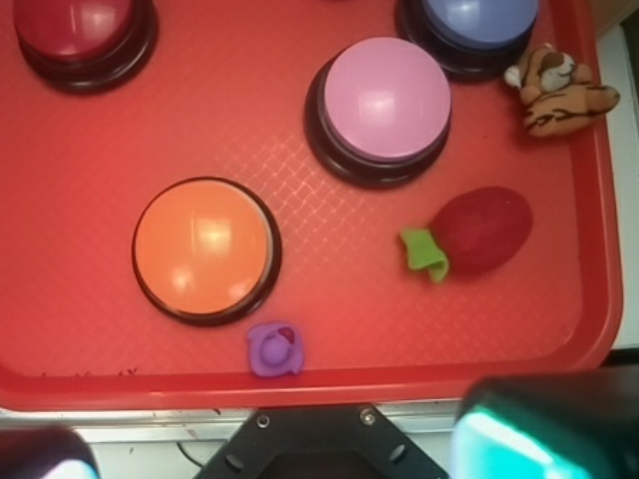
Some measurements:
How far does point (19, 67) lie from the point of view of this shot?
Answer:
Around 0.288 m.
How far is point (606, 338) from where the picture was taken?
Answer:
Around 0.281 m.
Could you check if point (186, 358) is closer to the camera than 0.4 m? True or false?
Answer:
True.
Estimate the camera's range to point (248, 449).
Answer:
Around 0.247 m.
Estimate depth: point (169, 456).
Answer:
Around 0.265 m.
